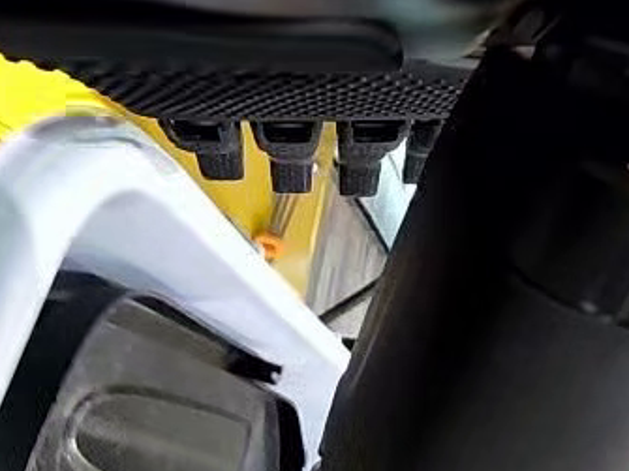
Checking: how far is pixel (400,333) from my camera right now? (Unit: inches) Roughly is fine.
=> 3 inches
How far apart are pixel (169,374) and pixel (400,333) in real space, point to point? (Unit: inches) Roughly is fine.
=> 11 inches
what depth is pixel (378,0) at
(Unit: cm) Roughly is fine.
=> 5 centimetres
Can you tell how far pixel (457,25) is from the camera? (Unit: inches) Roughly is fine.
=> 2 inches
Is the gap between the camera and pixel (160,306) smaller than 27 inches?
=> yep
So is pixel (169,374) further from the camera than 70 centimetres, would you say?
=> nope
